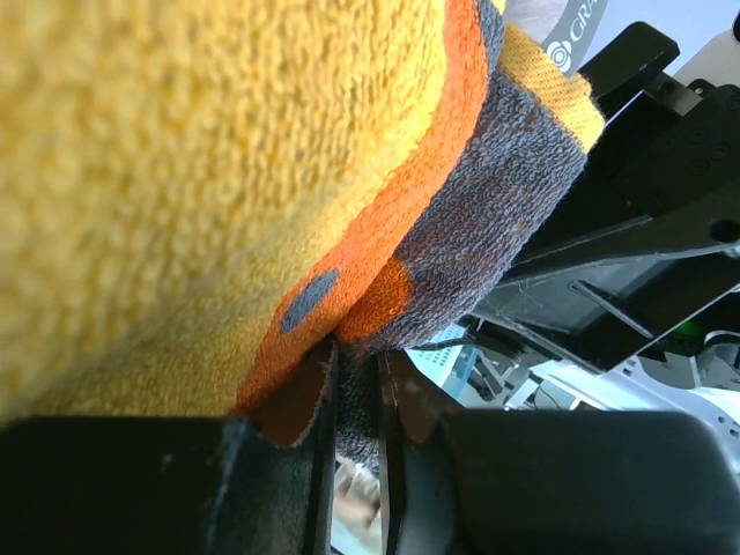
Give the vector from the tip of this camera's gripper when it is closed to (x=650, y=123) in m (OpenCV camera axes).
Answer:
(0.120, -0.084, 0.039)

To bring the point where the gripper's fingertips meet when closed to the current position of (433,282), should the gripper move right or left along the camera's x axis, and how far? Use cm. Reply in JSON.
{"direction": "right", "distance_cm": 2.1}

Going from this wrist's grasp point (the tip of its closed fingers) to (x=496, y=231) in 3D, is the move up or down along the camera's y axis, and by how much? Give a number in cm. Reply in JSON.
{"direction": "up", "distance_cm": 3.2}

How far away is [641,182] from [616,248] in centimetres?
5.6

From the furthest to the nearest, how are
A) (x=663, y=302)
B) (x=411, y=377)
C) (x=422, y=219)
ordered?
(x=663, y=302), (x=422, y=219), (x=411, y=377)

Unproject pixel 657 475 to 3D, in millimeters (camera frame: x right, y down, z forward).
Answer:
(20, 14, 31)

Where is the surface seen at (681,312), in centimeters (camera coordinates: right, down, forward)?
(10.7, 1.1, 15.4)

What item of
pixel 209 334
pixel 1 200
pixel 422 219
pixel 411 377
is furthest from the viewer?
pixel 422 219

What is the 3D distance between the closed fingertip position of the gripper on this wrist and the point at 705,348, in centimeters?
22.9

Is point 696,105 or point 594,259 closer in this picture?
point 594,259

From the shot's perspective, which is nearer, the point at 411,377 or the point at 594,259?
the point at 411,377

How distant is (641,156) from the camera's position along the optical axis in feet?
0.576

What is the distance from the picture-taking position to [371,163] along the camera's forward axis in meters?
0.076

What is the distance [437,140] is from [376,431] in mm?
81

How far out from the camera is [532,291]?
0.466ft

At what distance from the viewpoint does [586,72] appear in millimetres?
180

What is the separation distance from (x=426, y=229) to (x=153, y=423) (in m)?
0.101

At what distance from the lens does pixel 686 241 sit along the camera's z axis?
5.34 inches

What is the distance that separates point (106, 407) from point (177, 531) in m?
0.038

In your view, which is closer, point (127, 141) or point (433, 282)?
point (127, 141)

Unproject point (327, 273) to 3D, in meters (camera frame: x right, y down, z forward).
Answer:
(-0.009, -0.001, 0.095)

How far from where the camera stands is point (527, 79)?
113mm

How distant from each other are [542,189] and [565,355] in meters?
0.070

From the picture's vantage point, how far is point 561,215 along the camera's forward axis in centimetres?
18.7

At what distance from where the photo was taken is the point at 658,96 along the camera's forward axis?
18.1 centimetres

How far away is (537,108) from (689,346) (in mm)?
222

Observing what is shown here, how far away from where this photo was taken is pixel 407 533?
65mm
